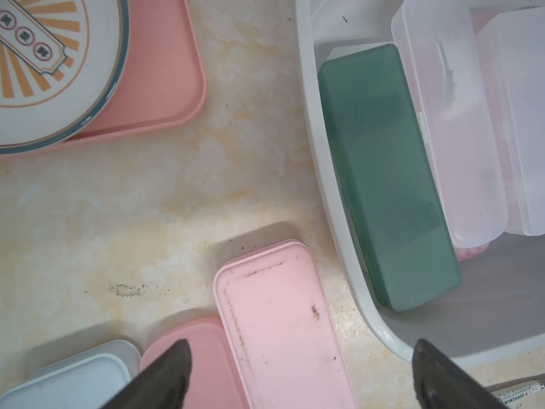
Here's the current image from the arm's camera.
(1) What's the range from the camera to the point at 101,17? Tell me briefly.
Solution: Maybe 20.2 cm.
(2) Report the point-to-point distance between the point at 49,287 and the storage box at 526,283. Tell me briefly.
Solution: Just about 43.6 cm.
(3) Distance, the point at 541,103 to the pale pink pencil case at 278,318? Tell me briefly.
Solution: About 31.5 cm apart.
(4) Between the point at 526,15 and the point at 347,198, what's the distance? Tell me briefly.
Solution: Roughly 24.7 cm in a straight line.
